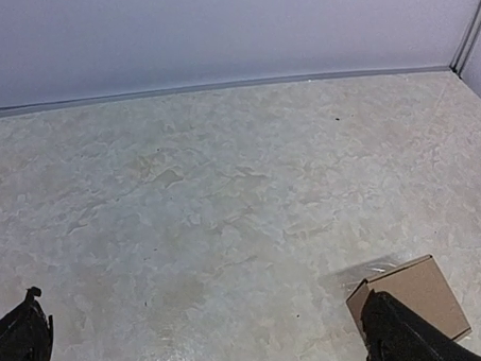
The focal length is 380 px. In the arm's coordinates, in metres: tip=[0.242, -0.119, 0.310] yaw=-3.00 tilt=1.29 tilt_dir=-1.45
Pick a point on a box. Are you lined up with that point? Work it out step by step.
Box: pixel (417, 282)
Going straight down, the gripper lands: below the picture
Gap right in the picture ≈ 0.255 m
Gap up in the picture ≈ 0.108 m
Picture right, in the arm's axes = (cos(yaw), sin(yaw)) = (cos(-3.00), sin(-3.00)) = (-0.990, -0.141)
Picture up, in the arm's axes = (-sin(yaw), cos(yaw)) = (0.141, -0.990)
Move = gap right · picture right + gap up · picture up = 0.255 · (-0.990, -0.141) + 0.108 · (0.141, -0.990) = (-0.237, -0.143) m
Goal = tip + move = (0.242, -0.119) + (-0.237, -0.143) = (0.005, -0.262) m
Distance to move = √((-0.237)² + (-0.143)²) = 0.277 m
Lined up (within 0.02 m)? 0.277 ≥ 0.02, so no
